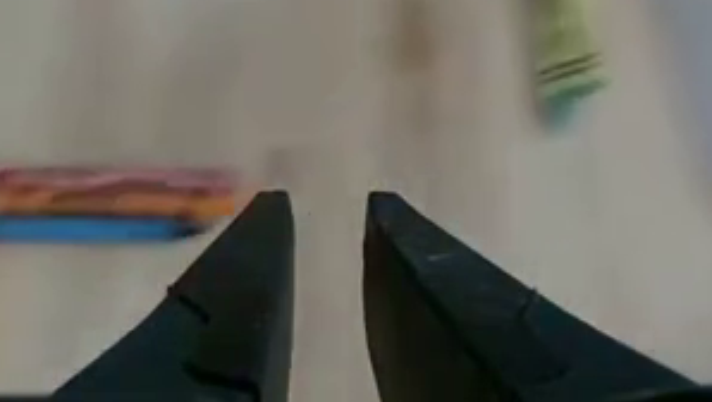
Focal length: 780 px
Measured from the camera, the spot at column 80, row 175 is 10.6 inches away.
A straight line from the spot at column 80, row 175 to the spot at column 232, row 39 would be 3.1 inches long.
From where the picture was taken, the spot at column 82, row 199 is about 10.5 inches away.
